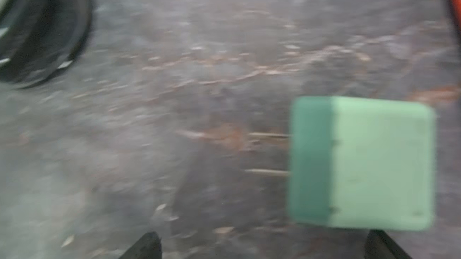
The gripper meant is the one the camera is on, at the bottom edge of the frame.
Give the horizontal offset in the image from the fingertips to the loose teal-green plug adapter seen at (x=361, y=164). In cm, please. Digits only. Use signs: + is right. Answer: 3.4
